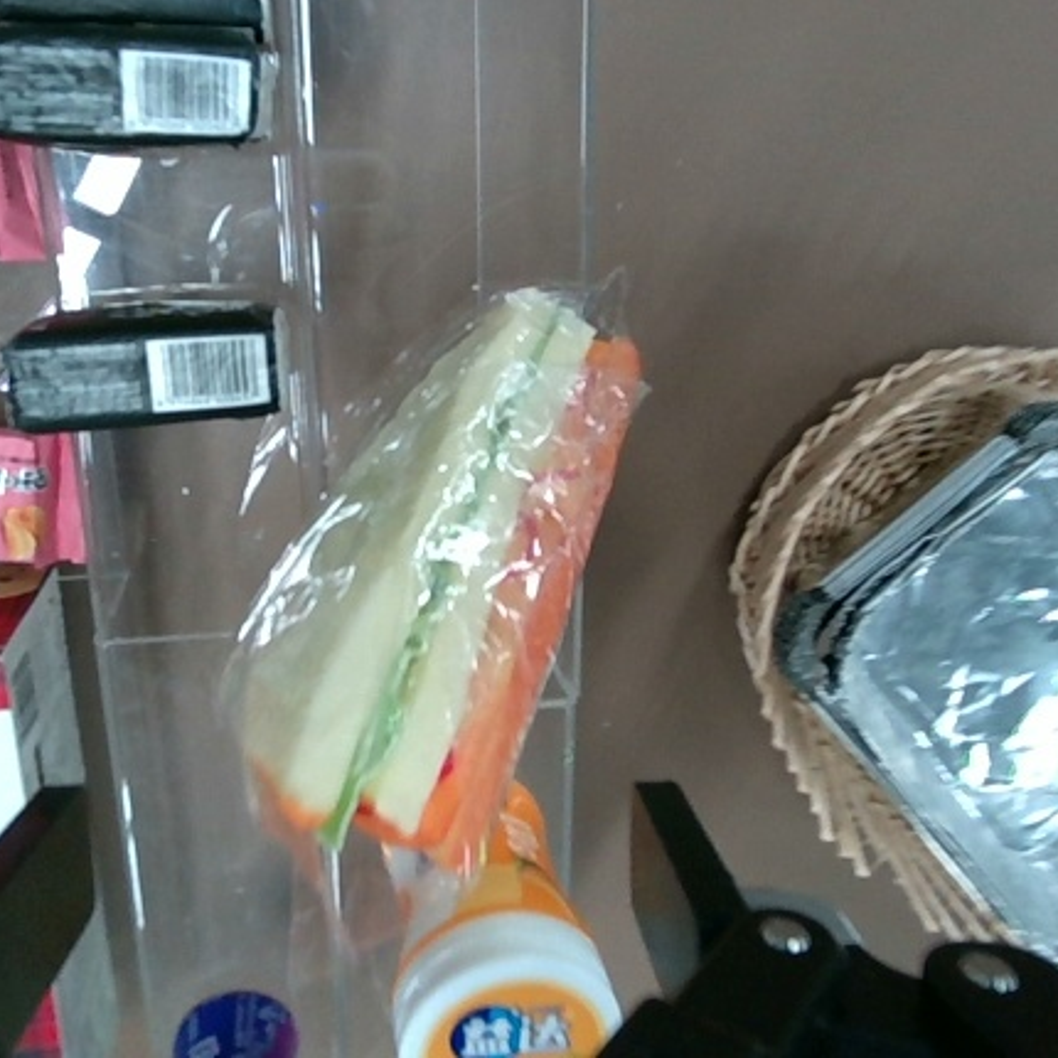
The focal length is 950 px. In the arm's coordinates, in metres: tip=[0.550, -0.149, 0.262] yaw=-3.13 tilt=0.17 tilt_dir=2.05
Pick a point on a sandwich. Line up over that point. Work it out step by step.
Sandwich: at (431, 601)
Where the gripper would land: (368, 726)
Error right in the image: about 0.014 m
Error up in the image: about 0.014 m
Image right, in the arm's axes = (cos(yaw), sin(yaw)) = (cos(-3.13), sin(-3.13)) = (-1.000, -0.012)
Image up, in the arm's axes = (-sin(yaw), cos(yaw)) = (0.012, -1.000)
Move = error right * image right + error up * image up = 0.014 * (-1.000, -0.012) + 0.014 * (0.012, -1.000) = (-0.014, -0.014) m
Target = tip + move = (0.550, -0.149) + (-0.014, -0.014) = (0.536, -0.163) m
Length of the move = sqrt((-0.014)^2 + (-0.014)^2) = 0.01980 m
Lined up before moving (within 0.02 m)? 0.01980 < 0.02, so yes
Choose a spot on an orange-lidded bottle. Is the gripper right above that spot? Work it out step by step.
Orange-lidded bottle: at (495, 997)
Where the gripper would land: (368, 726)
Error right in the image: about 0.027 m
Error up in the image: about -0.084 m
Image right, in the arm's axes = (cos(yaw), sin(yaw)) = (cos(-3.13), sin(-3.13)) = (-1.000, -0.012)
Image up, in the arm's axes = (-sin(yaw), cos(yaw)) = (0.012, -1.000)
Move = error right * image right + error up * image up = 0.027 * (-1.000, -0.012) + (-0.084) * (0.012, -1.000) = (-0.028, 0.084) m
Target = tip + move = (0.550, -0.149) + (-0.028, 0.084) = (0.522, -0.065) m
Length of the move = sqrt((-0.028)^2 + 0.084^2) = 0.089 m
Lined up (within 0.02 m)? 0.089 >= 0.02, so no
